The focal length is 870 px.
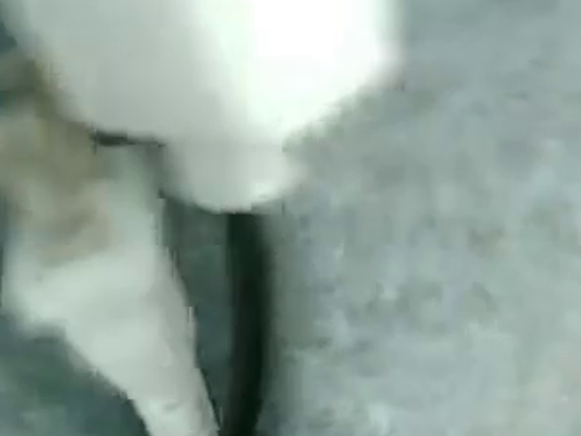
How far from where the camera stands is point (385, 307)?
109mm

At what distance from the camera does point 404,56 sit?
0.098 m

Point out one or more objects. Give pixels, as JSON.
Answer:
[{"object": "thin black cord", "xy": [248, 307]}, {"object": "white plug", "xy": [107, 319]}]

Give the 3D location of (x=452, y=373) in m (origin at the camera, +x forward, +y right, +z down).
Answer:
(0.113, 0.021, 0.020)

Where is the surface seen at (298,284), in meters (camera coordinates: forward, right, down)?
(0.109, 0.001, 0.008)

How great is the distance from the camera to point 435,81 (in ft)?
0.319

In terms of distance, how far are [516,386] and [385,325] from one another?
20mm

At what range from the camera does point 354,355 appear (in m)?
0.112

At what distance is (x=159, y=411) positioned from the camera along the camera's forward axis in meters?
0.102

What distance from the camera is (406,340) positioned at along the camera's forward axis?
11.1 cm

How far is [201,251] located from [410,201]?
2.6 centimetres

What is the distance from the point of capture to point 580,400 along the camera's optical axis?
0.115 metres

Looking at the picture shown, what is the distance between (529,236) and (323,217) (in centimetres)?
2.5

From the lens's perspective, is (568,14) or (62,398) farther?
(62,398)

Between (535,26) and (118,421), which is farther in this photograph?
(118,421)

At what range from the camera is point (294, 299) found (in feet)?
0.363

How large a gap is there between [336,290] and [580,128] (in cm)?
3.4
